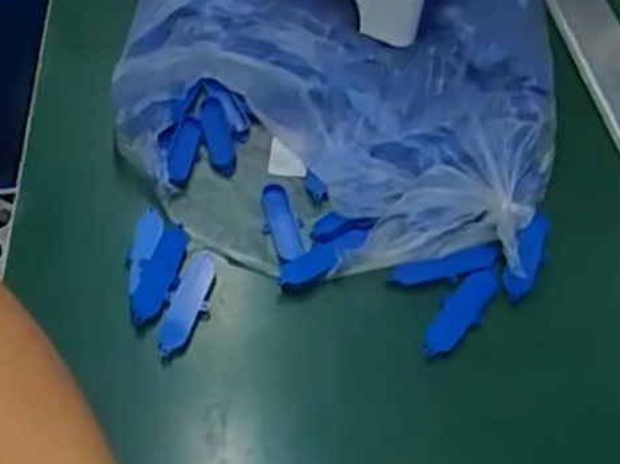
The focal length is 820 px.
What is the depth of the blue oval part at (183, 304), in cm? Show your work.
Edges: (209, 251), (163, 358)
Physical span ≈ 5.8 cm
Apparent span = √((209 - 163)² + (358 - 251)²) = 116 px
Depth = focal length · physical span / apparent span = 820 · 5.8 / 116 = 41.0 cm
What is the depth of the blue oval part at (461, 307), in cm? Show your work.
Edges: (486, 269), (432, 356)
Physical span ≈ 4.8 cm
Apparent span = √((486 - 432)² + (356 - 269)²) = 102 px
Depth = focal length · physical span / apparent span = 820 · 4.8 / 102 = 38.6 cm
